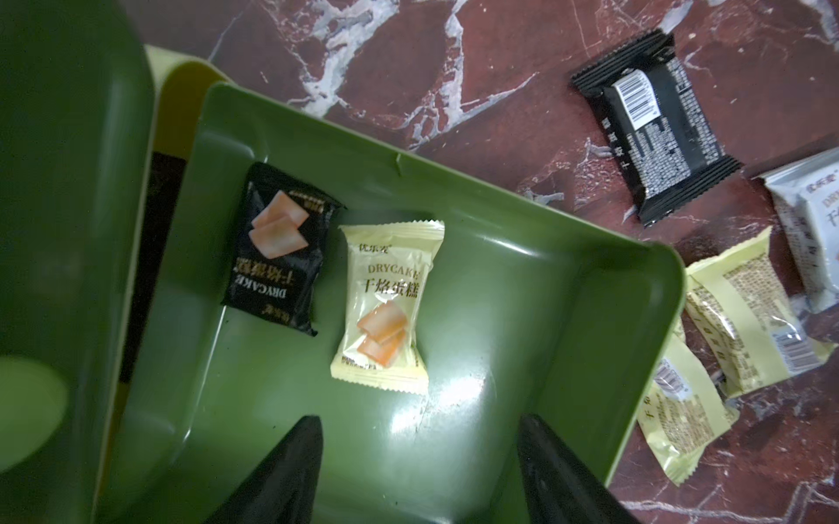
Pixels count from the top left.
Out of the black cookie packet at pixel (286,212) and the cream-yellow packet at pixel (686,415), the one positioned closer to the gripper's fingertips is the black cookie packet.
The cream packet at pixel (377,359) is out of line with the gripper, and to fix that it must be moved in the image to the right.
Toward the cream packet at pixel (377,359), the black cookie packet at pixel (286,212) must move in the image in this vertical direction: down.
